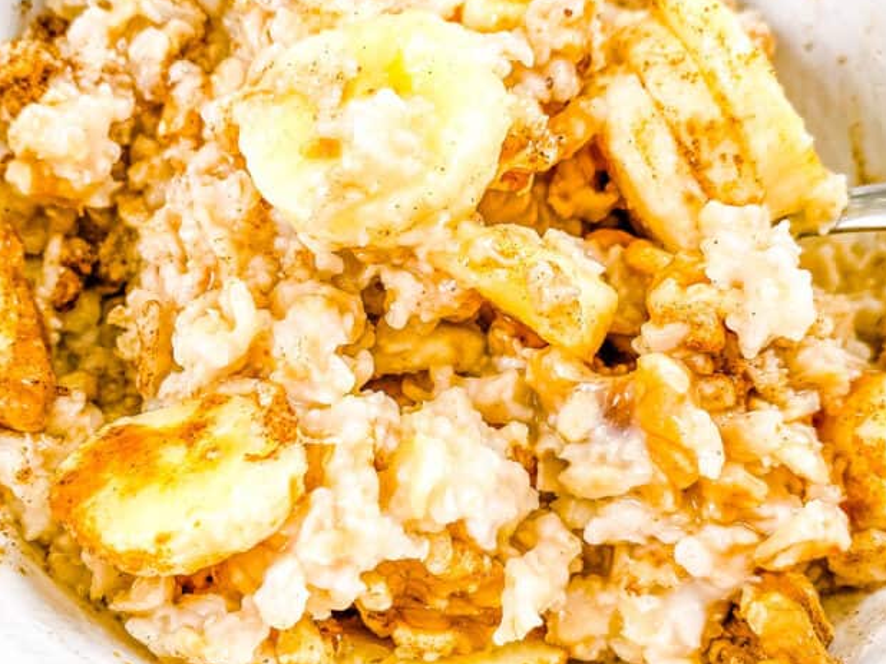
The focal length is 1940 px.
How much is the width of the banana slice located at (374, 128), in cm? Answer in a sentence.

Edge to edge, the banana slice located at (374, 128) spans 3.1 centimetres.

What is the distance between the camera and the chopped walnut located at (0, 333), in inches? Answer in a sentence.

The chopped walnut located at (0, 333) has a depth from the camera of 9.0 inches.

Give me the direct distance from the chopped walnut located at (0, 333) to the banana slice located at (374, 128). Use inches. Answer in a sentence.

Measured point to point, the chopped walnut located at (0, 333) and the banana slice located at (374, 128) are 2.0 inches apart.

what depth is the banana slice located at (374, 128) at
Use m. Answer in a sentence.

Seen from the camera, the banana slice located at (374, 128) lies at a depth of 0.219 metres.

